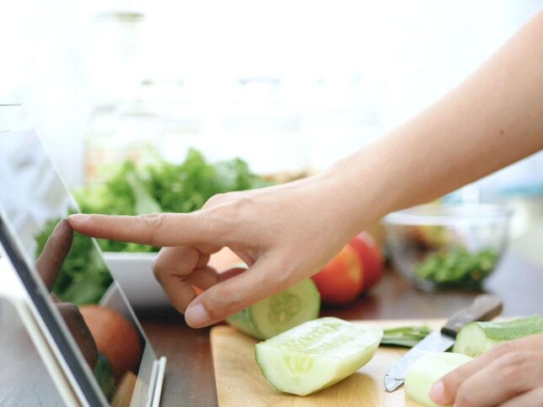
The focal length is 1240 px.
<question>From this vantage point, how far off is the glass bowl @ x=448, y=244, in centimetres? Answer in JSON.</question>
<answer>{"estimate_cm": 123.5}</answer>
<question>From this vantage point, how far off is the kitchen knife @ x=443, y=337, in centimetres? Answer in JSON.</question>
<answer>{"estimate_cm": 90.8}</answer>
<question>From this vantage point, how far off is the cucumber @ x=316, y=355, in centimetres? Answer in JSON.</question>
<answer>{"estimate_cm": 80.0}</answer>
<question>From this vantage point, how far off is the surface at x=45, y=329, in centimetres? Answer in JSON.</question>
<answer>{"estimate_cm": 66.6}</answer>
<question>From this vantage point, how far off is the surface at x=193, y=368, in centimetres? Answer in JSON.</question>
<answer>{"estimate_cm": 91.2}</answer>
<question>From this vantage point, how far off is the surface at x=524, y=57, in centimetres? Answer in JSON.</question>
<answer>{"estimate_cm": 88.4}</answer>
